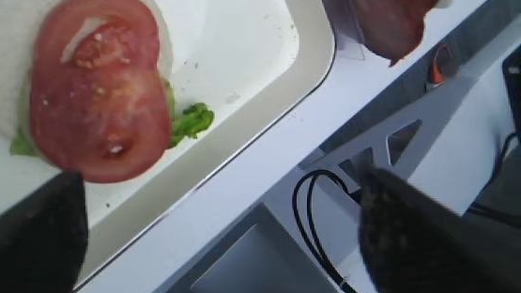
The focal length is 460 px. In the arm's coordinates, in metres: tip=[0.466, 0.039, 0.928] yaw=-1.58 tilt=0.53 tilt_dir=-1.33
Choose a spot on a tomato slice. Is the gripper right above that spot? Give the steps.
Tomato slice: at (98, 84)
Going straight down, the gripper lands at: (102, 105)
Gap right in the picture: about -0.001 m
Gap up in the picture: about 0.009 m
Picture right, in the arm's axes = (cos(yaw), sin(yaw)) = (cos(-1.58), sin(-1.58)) = (-0.009, -1.000)
Picture up, in the arm's axes = (-sin(yaw), cos(yaw)) = (1.000, -0.009)
Move = gap right * picture right + gap up * picture up = -0.001 * (-0.009, -1.000) + 0.009 * (1.000, -0.009) = (0.009, 0.001) m
New position = tip + move = (0.466, 0.039) + (0.009, 0.001) = (0.475, 0.040) m
Length of the move = sqrt(0.009^2 + 0.001^2) = 0.009 m
Lined up (within 0.02 m)? 0.009 < 0.02, so yes
